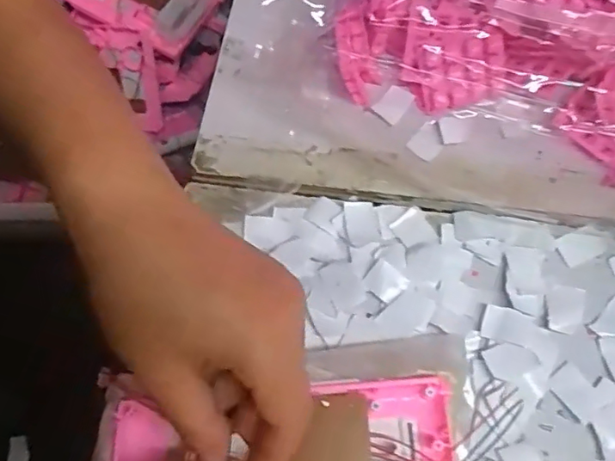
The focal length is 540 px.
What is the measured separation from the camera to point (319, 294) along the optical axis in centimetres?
34.2

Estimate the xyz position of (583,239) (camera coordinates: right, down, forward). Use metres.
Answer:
(0.182, 0.006, 0.348)

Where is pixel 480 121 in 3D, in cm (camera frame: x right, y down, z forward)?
(12.1, -7.6, 36.6)

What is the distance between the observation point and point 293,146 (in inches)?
14.28

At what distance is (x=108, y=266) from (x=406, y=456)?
0.561ft

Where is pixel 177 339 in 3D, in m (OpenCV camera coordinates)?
(-0.050, 0.041, 0.222)

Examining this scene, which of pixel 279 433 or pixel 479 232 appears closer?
pixel 279 433

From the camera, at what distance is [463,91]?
1.170 ft

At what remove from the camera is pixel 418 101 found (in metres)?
0.372

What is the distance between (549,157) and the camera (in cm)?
35.6

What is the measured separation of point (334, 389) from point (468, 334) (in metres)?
0.095

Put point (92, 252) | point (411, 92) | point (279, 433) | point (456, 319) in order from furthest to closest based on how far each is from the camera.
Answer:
1. point (411, 92)
2. point (456, 319)
3. point (279, 433)
4. point (92, 252)

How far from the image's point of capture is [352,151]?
1.188 feet

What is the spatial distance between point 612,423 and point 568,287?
7.9 centimetres

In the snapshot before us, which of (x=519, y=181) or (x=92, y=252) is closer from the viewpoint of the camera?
(x=92, y=252)

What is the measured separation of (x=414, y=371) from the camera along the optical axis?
294 mm

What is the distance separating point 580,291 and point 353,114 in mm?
186

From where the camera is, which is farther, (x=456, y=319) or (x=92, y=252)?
(x=456, y=319)

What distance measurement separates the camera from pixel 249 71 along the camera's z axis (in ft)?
1.276

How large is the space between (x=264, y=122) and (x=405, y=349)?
6.81 inches

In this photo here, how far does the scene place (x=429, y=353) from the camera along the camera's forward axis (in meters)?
0.308

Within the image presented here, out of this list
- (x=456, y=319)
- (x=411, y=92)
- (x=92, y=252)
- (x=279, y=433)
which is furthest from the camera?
(x=411, y=92)

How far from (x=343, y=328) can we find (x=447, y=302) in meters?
0.066
